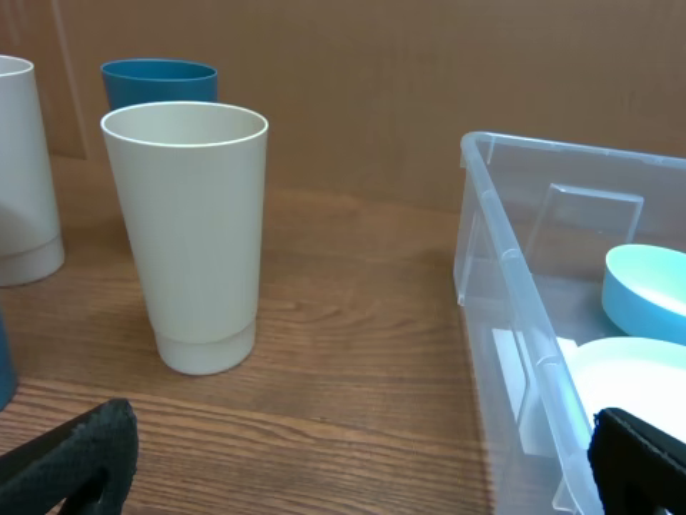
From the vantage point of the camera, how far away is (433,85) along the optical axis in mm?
535

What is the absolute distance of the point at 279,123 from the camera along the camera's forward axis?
58.7cm

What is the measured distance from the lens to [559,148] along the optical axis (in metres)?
0.42

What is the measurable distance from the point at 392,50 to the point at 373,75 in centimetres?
3.4

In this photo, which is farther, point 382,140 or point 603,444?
point 382,140

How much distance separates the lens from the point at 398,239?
0.52 meters

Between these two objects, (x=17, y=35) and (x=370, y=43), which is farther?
(x=17, y=35)

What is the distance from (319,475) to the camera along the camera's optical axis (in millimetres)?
267

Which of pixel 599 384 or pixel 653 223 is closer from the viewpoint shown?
pixel 599 384

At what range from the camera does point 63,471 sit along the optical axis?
7.5 cm

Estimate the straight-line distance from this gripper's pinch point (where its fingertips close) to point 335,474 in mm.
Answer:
196

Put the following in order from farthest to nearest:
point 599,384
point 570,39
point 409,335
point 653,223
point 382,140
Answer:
1. point 382,140
2. point 570,39
3. point 653,223
4. point 409,335
5. point 599,384

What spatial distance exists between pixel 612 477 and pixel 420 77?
20.22 inches

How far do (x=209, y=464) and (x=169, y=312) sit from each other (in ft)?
0.31

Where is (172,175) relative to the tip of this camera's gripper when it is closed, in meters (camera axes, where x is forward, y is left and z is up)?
(0.142, 0.090, 0.075)

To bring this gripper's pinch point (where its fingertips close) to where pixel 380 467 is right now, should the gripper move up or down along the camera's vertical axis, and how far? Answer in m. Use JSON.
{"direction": "down", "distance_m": 0.091}

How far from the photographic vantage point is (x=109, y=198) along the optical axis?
1.816 feet

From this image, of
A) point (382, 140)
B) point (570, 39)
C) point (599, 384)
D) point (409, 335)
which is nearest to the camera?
point (599, 384)

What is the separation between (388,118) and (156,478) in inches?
17.67

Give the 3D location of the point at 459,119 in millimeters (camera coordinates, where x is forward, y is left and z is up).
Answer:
(550, -140, 165)

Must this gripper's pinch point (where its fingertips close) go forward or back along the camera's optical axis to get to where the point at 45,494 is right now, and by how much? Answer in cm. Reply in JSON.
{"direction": "back", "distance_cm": 2.4}

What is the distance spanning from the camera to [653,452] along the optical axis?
0.07 metres

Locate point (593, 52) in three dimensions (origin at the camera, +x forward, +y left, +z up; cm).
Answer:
(49.1, -27.5, 22.5)

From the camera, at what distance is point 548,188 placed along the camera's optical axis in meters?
0.43

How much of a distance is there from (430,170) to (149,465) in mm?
453

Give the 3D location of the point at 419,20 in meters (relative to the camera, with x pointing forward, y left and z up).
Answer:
(0.502, -0.084, 0.259)

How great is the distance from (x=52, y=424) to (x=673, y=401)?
404mm
